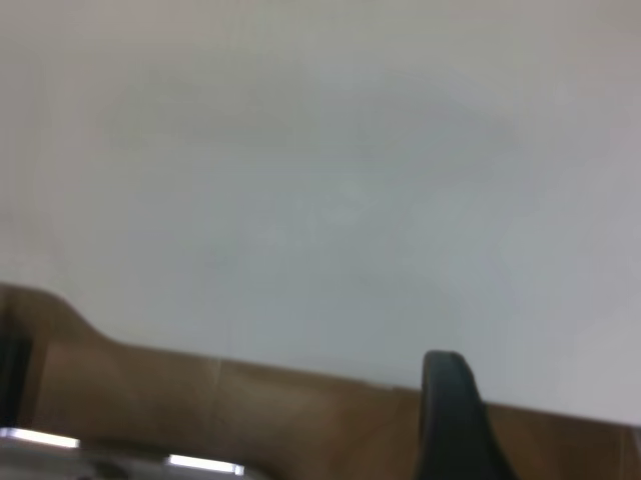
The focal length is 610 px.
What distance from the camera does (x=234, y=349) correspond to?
385 millimetres

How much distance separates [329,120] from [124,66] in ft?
0.475

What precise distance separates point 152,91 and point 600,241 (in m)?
0.316

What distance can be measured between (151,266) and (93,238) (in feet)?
0.138

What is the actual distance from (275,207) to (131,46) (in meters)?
0.152

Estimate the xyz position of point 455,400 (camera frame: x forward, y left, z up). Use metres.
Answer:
(0.103, -0.024, -0.026)

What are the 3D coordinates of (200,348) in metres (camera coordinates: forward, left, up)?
(0.384, 0.072, -0.065)

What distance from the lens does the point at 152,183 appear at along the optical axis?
0.405 m

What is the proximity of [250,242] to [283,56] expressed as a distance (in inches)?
5.28

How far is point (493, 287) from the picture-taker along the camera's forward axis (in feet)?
1.306

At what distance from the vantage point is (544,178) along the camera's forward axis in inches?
16.30

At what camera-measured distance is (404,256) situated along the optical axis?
40.0cm

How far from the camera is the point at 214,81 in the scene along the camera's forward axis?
1.379ft

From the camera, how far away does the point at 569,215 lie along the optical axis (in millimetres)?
409

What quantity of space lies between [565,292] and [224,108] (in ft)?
0.843

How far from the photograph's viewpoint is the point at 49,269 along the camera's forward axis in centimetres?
39.2

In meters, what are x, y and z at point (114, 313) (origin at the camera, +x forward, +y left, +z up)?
(0.387, 0.127, -0.043)

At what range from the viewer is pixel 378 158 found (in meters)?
0.413
